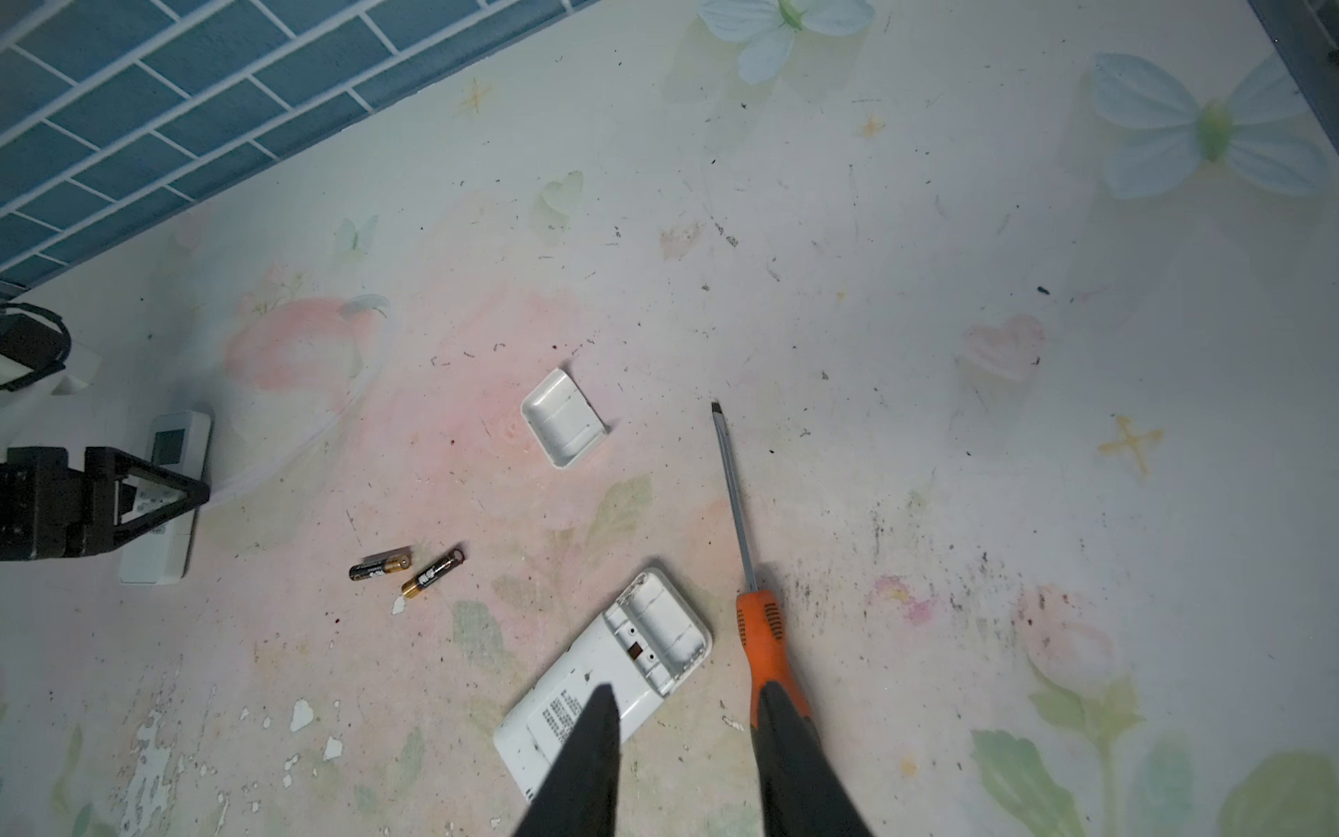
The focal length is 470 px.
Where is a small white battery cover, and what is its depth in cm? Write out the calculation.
Pixel: (563, 417)
Edges: (538, 385), (584, 452)
Size in the image = sqrt((584 - 538)^2 + (452 - 385)^2) = 81 px
True size: about 5.4 cm
Depth = focal length * true size / size in the image = 470 * 5.4 / 81 = 31.3 cm
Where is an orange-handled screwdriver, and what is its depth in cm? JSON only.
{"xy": [761, 637], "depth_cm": 22.7}
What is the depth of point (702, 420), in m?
0.280
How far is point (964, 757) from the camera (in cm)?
21.4
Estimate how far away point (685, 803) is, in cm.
24.3
